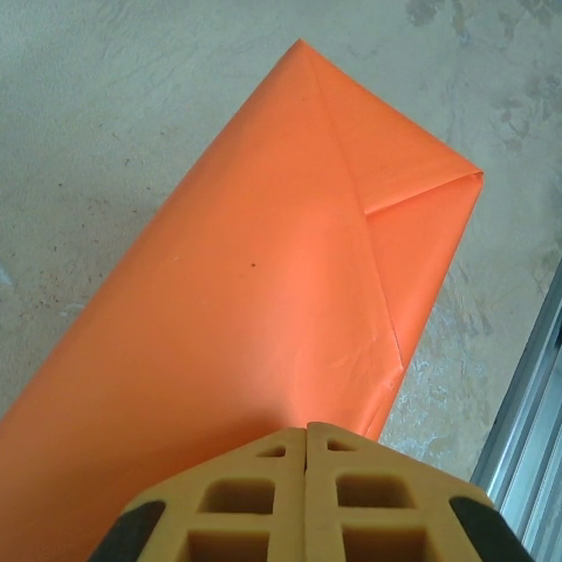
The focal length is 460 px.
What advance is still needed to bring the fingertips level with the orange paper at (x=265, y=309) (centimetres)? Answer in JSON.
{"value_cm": 1.4}
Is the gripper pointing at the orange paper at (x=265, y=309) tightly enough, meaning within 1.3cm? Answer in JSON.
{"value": false}
